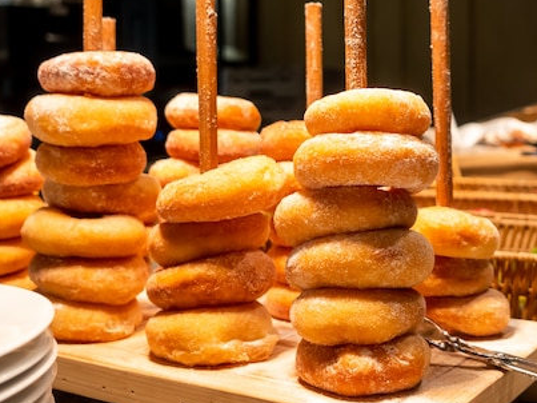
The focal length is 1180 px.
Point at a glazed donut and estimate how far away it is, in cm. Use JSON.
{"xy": [361, 260], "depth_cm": 71.3}
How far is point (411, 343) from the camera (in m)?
0.727
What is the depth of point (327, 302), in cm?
71.9
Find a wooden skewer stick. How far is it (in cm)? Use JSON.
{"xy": [441, 92], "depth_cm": 83.8}
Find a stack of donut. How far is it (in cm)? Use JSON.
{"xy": [359, 242], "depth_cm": 71.8}
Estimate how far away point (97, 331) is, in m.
0.810
